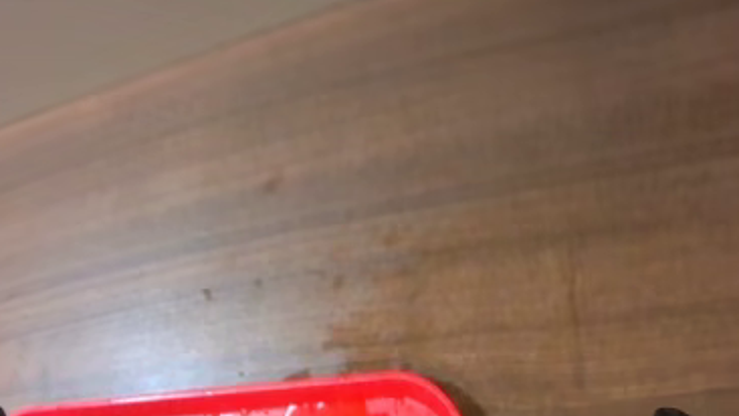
the depth at pixel x=352, y=154 in cm? No need to be exact. Answer in a sentence.
Answer: It's 53 centimetres away.
What is the distance between pixel x=322, y=47 and pixel x=576, y=322, measured point to point in cm? No need to be exact. Tell me briefly.
Answer: Just about 34 centimetres.
Give the 3D distance separating pixel x=394, y=309 and pixel x=477, y=19. Answer in cm. No need to be exact. Tell me briefly.
Answer: About 25 centimetres.
